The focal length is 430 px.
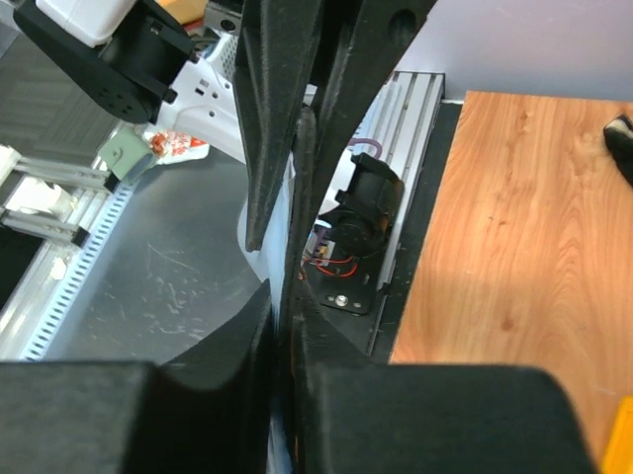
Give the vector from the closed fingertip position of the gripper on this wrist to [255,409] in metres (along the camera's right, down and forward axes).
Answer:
(-0.001, 0.014, -0.070)

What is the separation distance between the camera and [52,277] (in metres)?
0.687

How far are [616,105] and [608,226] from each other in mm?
190

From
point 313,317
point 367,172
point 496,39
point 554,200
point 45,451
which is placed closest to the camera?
point 45,451

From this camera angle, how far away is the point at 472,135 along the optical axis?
61.4cm

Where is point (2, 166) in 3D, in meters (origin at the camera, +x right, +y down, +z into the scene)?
(-0.610, -0.137, 0.801)

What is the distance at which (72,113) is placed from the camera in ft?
7.459

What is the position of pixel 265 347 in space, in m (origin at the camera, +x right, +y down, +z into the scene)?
(-0.012, 0.025, 0.097)

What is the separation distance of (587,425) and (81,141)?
2.357 meters

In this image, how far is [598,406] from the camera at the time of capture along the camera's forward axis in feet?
1.414

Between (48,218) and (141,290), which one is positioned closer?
(141,290)

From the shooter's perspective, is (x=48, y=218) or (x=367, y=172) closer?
(x=367, y=172)

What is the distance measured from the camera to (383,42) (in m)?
0.120

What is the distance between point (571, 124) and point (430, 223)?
0.237m

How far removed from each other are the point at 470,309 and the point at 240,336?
0.462 metres

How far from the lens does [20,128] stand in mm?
2339

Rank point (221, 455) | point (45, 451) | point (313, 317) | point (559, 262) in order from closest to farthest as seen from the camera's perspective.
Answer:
1. point (45, 451)
2. point (221, 455)
3. point (313, 317)
4. point (559, 262)

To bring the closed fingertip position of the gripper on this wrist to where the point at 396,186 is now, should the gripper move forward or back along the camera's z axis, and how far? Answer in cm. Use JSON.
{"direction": "forward", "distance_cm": 33.1}

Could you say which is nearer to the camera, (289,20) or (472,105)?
(289,20)

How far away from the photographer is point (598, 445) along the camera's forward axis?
417 mm

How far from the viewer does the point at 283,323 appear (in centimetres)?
11.3

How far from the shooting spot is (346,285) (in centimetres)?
54.9

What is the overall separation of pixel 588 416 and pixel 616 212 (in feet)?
0.790

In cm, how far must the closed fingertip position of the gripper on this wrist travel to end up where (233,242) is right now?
49.2

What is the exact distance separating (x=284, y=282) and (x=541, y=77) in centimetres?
64.8

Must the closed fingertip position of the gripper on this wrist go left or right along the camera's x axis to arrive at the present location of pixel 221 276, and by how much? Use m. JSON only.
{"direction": "left", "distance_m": 0.127}

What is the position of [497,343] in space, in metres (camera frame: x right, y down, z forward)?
(0.203, 0.119, 0.481)
